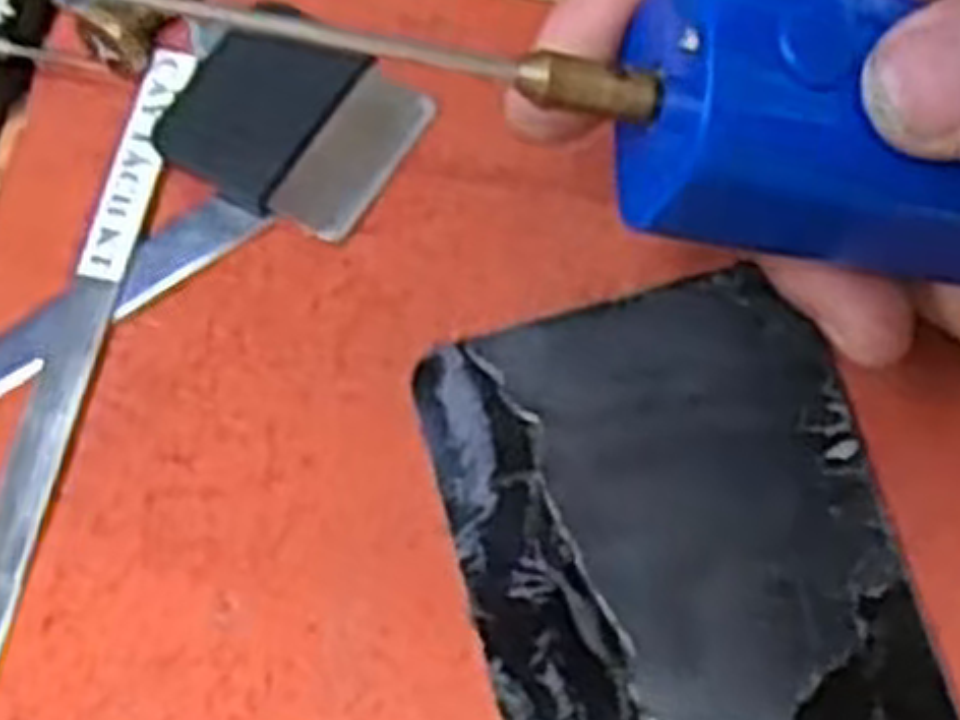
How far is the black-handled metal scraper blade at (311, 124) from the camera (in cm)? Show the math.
Edge pixels: (198, 58), (392, 178)
True size ≈ 4.2 cm
Size in the image = √((392 - 198)² + (178 - 58)²) = 228 px
Focal length ≈ 1600 px
Depth = focal length × true size / size in the image = 1600 × 4.2 / 228 = 29.5 cm
